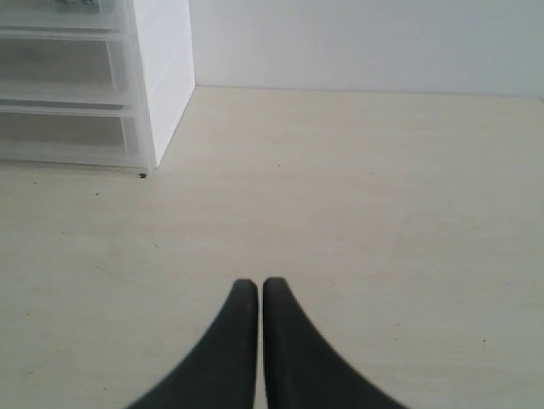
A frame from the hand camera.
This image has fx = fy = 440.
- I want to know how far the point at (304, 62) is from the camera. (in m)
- 0.639 m
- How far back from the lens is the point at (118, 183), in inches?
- 18.1 in
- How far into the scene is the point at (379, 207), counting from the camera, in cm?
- 43.7 cm
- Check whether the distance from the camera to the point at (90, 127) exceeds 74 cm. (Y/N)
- N
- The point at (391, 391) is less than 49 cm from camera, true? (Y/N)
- Y
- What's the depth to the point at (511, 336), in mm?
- 322 mm
